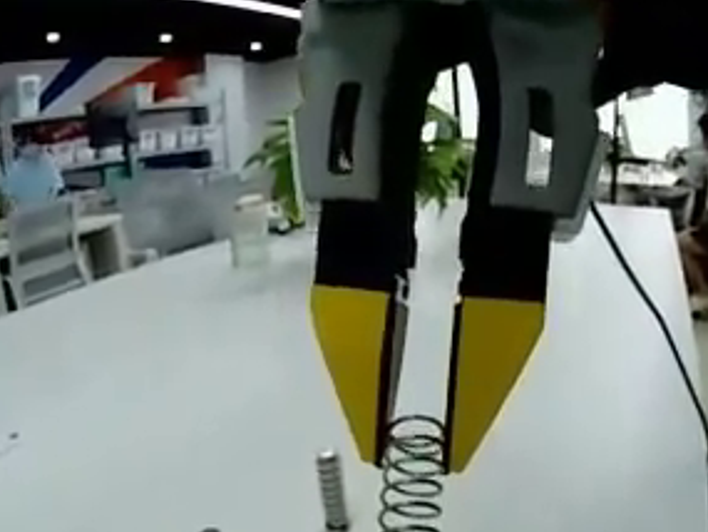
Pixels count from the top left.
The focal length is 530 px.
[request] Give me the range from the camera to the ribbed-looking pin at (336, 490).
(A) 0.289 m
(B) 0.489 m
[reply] A
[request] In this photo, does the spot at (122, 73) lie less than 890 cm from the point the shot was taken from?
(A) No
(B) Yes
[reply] B
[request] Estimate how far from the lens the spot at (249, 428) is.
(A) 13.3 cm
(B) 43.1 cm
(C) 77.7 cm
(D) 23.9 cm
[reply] B
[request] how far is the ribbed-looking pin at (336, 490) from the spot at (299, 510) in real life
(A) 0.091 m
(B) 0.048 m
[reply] B
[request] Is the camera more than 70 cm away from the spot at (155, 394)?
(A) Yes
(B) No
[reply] B
